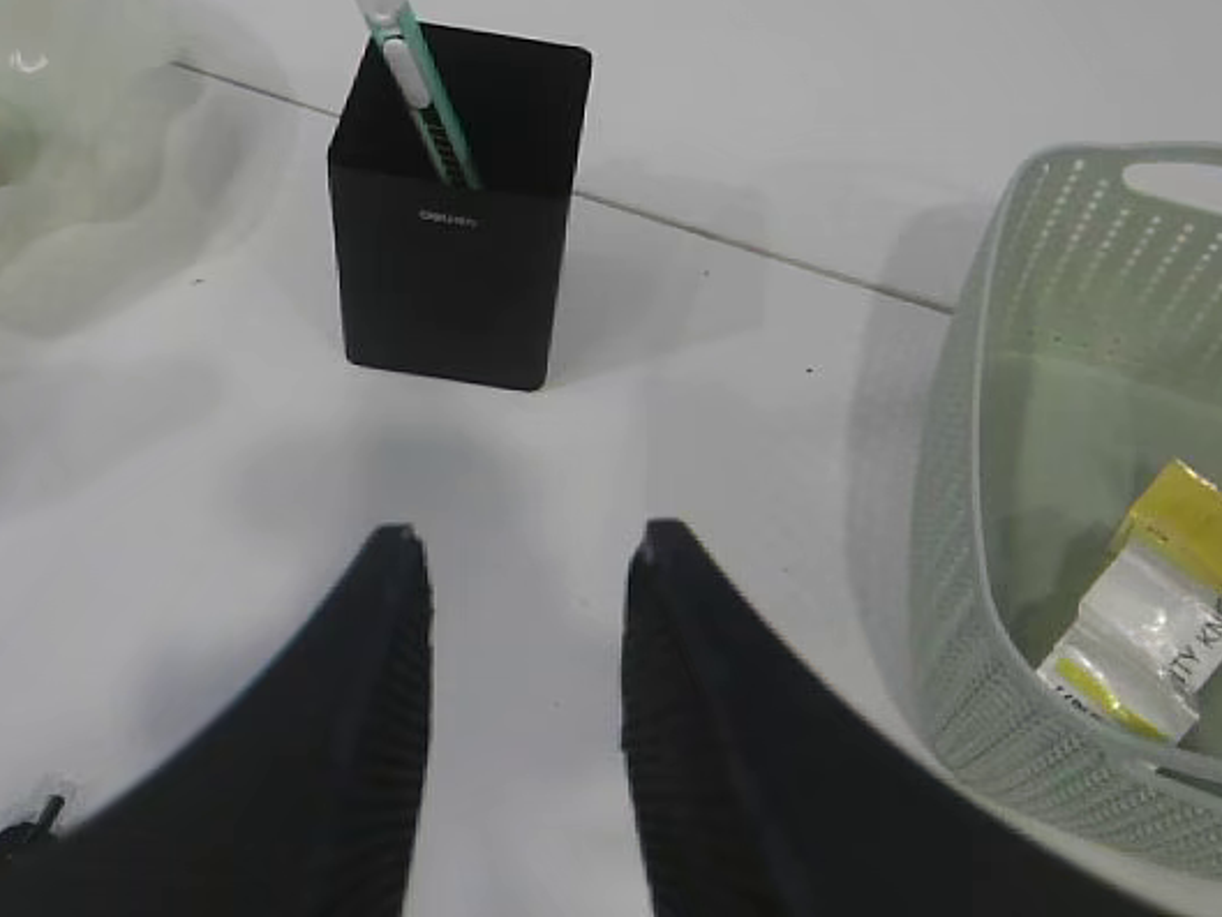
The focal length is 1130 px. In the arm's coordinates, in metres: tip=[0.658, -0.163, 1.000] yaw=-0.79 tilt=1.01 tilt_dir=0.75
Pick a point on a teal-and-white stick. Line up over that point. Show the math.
Teal-and-white stick: pixel (419, 98)
Where the gripper would land: (465, 874)
Error right in the picture ~ -0.019 m
Error up in the picture ~ 0.235 m
Picture right, in the arm's axes = (cos(yaw), sin(yaw)) = (cos(-0.79), sin(-0.79)) = (0.704, -0.710)
Picture up, in the arm's axes = (-sin(yaw), cos(yaw)) = (0.710, 0.704)
Move = error right * picture right + error up * picture up = -0.019 * (0.704, -0.710) + 0.235 * (0.710, 0.704) = (0.153, 0.179) m
Goal = tip + move = (0.658, -0.163) + (0.153, 0.179) = (0.811, 0.016) m
Distance to move = sqrt(0.153**2 + 0.179**2) = 0.235 m
Lined up already (within 0.02 m)? 0.235 >= 0.02, so no
